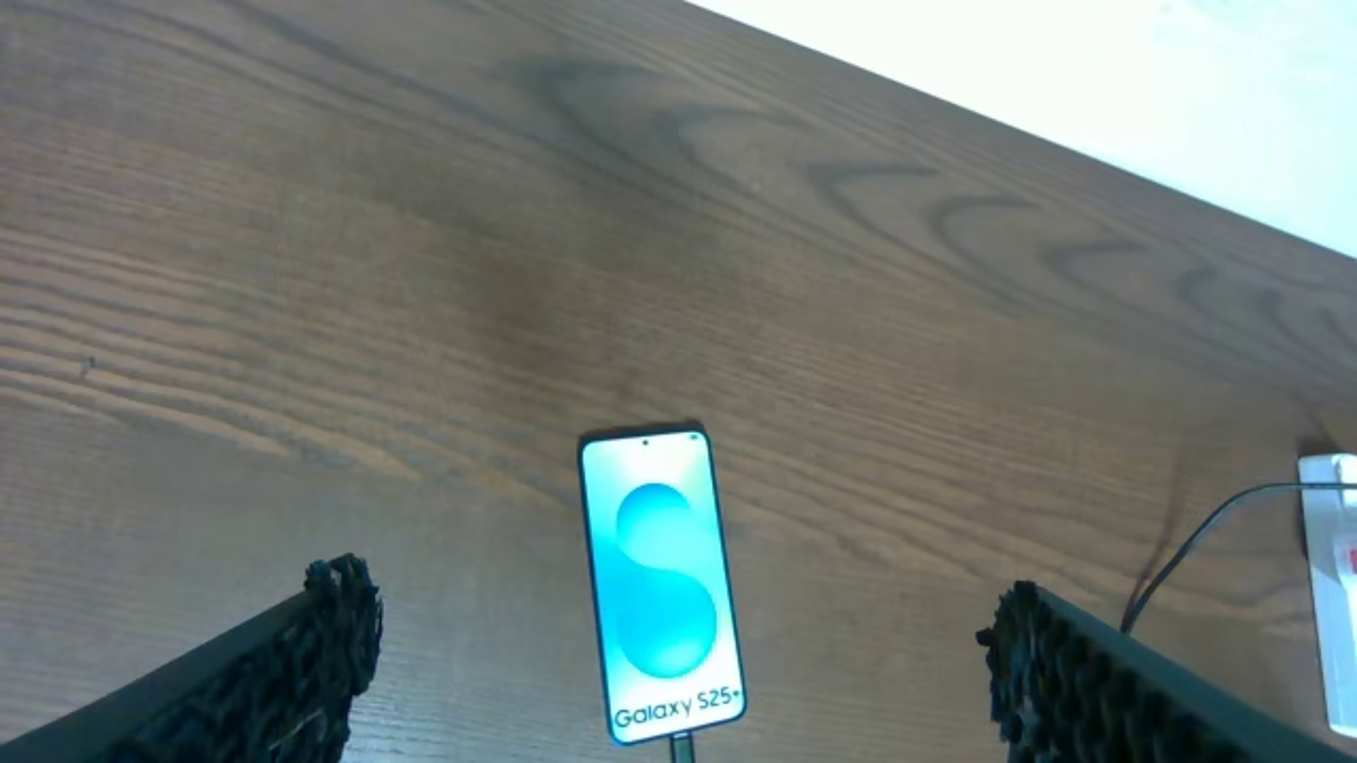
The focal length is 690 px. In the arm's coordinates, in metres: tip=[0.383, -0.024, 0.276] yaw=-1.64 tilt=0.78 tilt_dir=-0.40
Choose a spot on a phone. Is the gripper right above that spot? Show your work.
Phone: pixel (647, 467)
Going straight down, the gripper lands at: (508, 587)
Error right in the picture ~ 0.069 m
Error up in the picture ~ 0.064 m
Picture right, in the arm's axes = (cos(yaw), sin(yaw)) = (cos(-1.64), sin(-1.64)) = (-0.069, -0.998)
Picture up, in the arm's axes = (-sin(yaw), cos(yaw)) = (0.998, -0.069)
Move = error right * picture right + error up * picture up = 0.069 * (-0.069, -0.998) + 0.064 * (0.998, -0.069) = (0.059, -0.073) m
Target = tip + move = (0.383, -0.024) + (0.059, -0.073) = (0.442, -0.097) m
Length of the move = sqrt(0.059**2 + (-0.073)**2) = 0.094 m
Lined up (within 0.02 m)? 0.094 >= 0.02, so no
